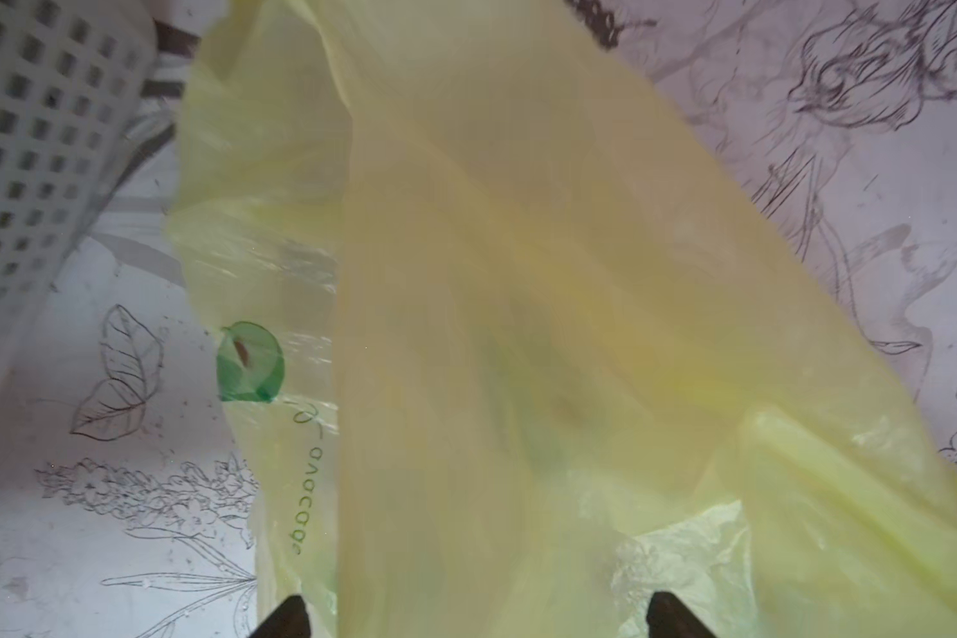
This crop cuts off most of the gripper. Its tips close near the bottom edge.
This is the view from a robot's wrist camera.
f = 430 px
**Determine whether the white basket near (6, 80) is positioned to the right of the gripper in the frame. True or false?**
False

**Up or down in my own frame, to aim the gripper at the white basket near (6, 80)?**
Go up.

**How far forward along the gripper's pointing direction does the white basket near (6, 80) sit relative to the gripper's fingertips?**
8.3 centimeters more.

